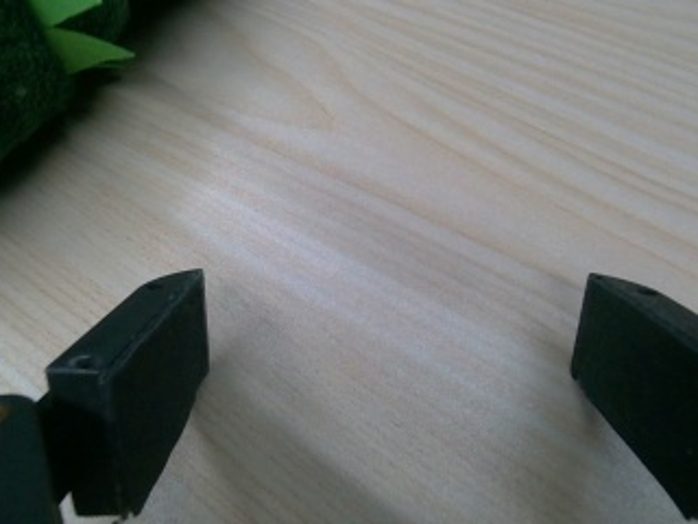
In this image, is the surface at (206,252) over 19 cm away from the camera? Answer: Nope
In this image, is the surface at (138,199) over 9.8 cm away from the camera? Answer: Yep
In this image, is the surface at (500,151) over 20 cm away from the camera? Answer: Nope
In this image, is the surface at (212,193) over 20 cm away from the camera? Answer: Nope
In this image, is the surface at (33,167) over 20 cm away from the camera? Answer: Nope
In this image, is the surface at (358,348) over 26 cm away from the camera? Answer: Nope
